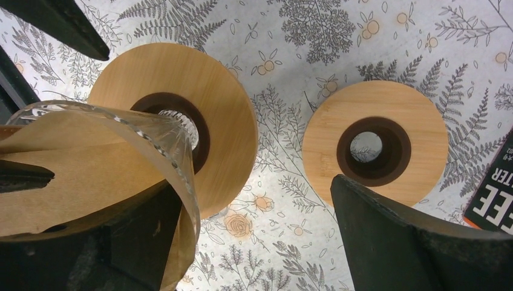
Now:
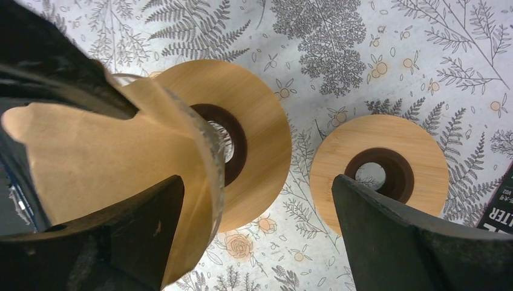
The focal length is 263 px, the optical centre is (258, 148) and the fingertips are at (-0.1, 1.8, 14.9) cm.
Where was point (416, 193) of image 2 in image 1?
[413, 161]
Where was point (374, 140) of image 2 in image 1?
[368, 109]
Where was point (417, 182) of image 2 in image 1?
[414, 150]
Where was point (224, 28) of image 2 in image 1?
out of view
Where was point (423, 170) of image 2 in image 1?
[421, 137]
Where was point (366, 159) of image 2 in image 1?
[360, 129]
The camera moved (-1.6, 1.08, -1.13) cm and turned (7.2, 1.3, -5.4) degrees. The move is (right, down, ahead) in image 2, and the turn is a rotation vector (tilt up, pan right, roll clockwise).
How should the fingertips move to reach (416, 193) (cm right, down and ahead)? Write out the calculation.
Same point in image 1: (413, 161)
Lens distortion: small
With the camera's turn undone = (413, 161) rotated by (-7.2, -1.3, 5.4) degrees = (404, 209)
Disparity in y = 209 - 193 = 16 px
Pixels from centre = 209 - 148 = 61 px
Depth = (focal length * move down - pixels from centre * move ahead) / disparity = (263 * 1.08 - 61 * (-1.13)) / 16 = (284.04 - (-68.93)) / 16 = 352.97 / 16 = 22.1 cm
Right of the camera = (x - centre x) * depth / focal length = (416 - 258) * 22.1 / 263 = 13.3 cm
Down from the camera = (y - centre y) * depth / focal length = (193 - 148) * 22.1 / 263 = 3.8 cm
From the fingertips = (right, down, depth) - fingertips = (13.3, 3.8, 22.1) - (-0.1, 1.8, 14.9) = (13.4, 2.0, 7.2) cm
If I closed now, would that point be between the fingertips? no
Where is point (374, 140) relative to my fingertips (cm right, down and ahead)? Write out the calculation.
Same point in image 1: (368, 109)
Lens distortion: small
With the camera's turn undone = (368, 109) rotated by (-7.2, -1.3, 5.4) degrees = (362, 153)
Disparity in y = 153 - 140 = 13 px
Pixels from centre = 153 - 148 = 5 px
Depth = (focal length * move down - pixels from centre * move ahead) / disparity = (263 * 1.08 - 5 * (-1.13)) / 13 = (284.04 - (-5.65)) / 13 = 289.69 / 13 = 22.3 cm
Right of the camera = (x - centre x) * depth / focal length = (374 - 258) * 22.3 / 263 = 9.8 cm
Down from the camera = (y - centre y) * depth / focal length = (140 - 148) * 22.3 / 263 = -0.7 cm
From the fingertips = (right, down, depth) - fingertips = (9.8, -0.7, 22.3) - (-0.1, 1.8, 14.9) = (9.9, -2.5, 7.4) cm
If I closed now, would that point be between the fingertips? no
